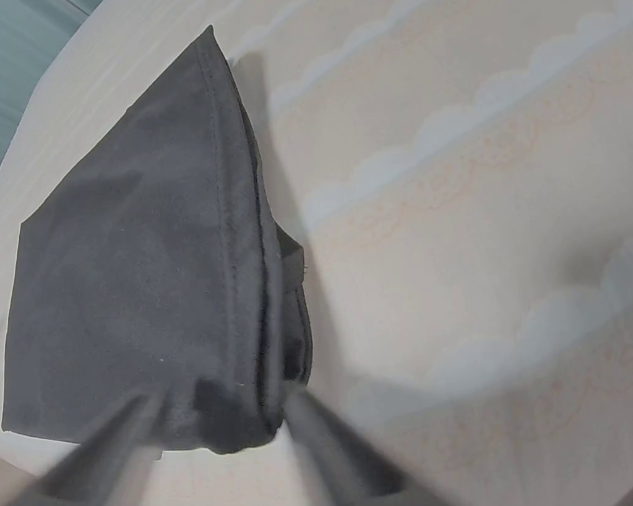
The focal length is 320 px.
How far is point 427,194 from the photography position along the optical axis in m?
0.117

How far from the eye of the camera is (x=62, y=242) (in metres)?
0.214

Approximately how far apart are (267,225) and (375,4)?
14.1cm

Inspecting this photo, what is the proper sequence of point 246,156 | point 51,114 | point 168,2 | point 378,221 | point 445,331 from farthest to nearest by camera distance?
point 51,114 → point 168,2 → point 246,156 → point 378,221 → point 445,331

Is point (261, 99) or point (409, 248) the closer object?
point (409, 248)

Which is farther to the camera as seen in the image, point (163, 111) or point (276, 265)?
point (163, 111)

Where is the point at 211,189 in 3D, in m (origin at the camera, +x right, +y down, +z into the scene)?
(-0.050, -0.031, 0.149)

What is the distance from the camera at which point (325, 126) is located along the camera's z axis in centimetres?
14.6

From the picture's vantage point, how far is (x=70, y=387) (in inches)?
6.26

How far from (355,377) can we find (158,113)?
0.643 feet

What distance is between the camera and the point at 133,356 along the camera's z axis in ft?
0.470

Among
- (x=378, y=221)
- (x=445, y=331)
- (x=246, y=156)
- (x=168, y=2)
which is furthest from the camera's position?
(x=168, y=2)

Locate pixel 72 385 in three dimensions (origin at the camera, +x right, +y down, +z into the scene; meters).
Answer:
(-0.149, 0.091, 0.159)

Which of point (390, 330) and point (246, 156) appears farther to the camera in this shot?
point (246, 156)

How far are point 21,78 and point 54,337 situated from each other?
2034 mm

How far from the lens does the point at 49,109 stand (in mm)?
516

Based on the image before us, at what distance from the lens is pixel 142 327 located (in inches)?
5.74

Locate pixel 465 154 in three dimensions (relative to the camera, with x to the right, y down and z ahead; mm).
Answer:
(56, -34, 114)

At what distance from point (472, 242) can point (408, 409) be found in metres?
0.056

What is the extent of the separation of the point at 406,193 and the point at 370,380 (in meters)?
0.066

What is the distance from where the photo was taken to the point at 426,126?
0.406 ft

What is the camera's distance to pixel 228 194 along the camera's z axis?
0.466 feet
